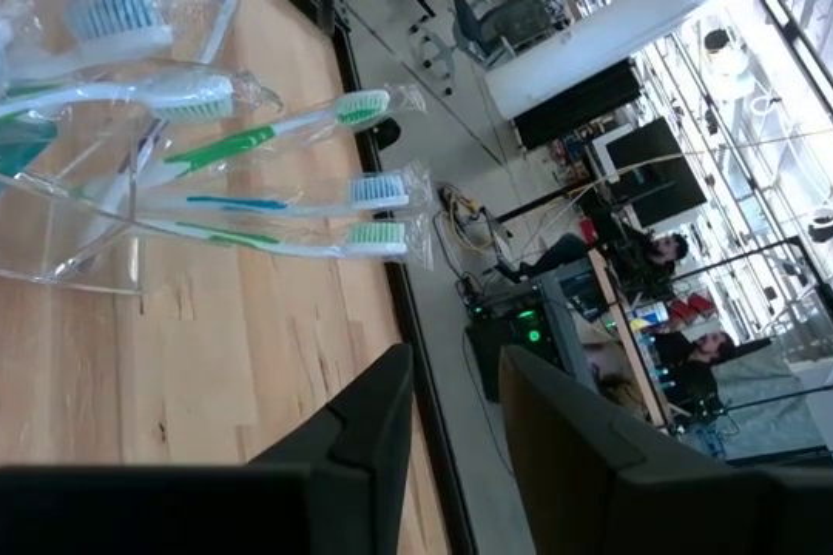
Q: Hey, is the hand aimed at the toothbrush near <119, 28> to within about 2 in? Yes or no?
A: No
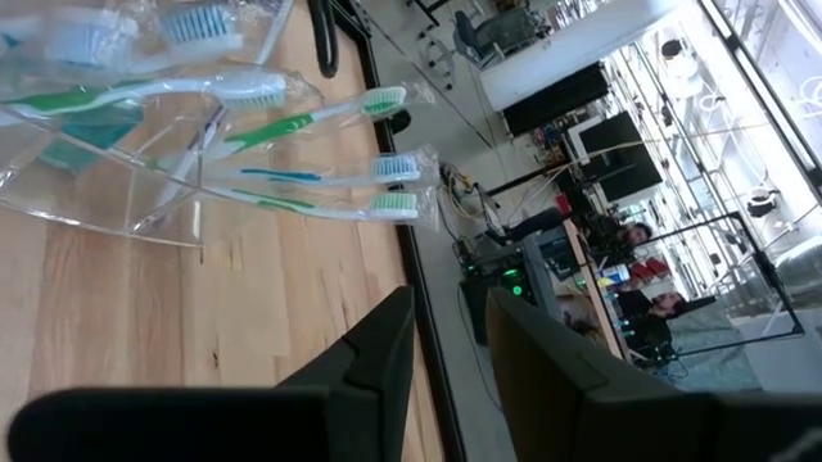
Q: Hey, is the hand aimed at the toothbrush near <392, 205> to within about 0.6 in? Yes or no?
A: No
